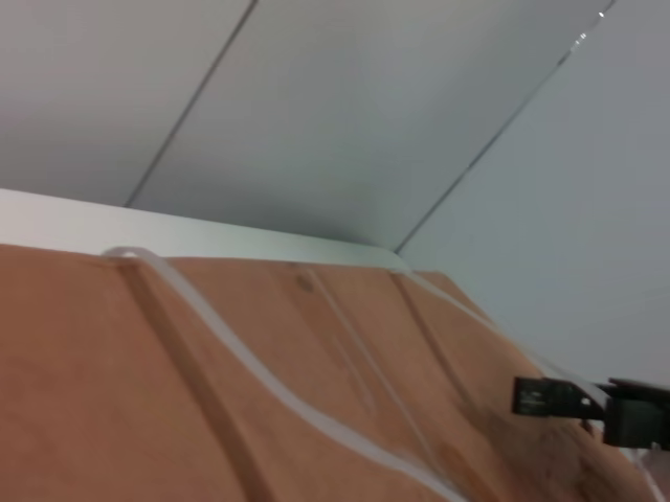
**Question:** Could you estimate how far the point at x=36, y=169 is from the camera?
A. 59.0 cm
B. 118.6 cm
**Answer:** A.

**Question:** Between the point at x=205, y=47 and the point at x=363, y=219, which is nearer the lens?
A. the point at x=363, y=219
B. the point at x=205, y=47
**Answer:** B.

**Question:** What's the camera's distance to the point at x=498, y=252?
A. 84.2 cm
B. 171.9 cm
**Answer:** A.

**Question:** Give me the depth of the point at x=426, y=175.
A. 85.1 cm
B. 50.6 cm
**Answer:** A.

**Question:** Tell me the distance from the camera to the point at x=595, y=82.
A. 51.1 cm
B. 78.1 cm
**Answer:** B.

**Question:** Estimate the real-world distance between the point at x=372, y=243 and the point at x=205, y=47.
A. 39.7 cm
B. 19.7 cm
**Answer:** A.

